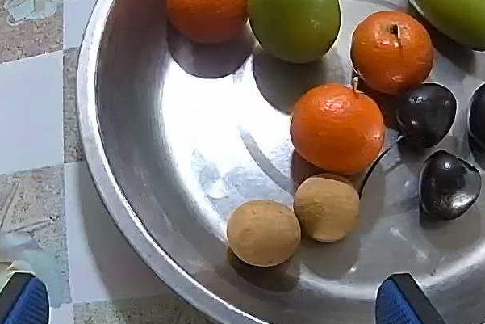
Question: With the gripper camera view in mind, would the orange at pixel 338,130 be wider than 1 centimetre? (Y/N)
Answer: Y

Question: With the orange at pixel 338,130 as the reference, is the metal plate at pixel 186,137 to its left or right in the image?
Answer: left

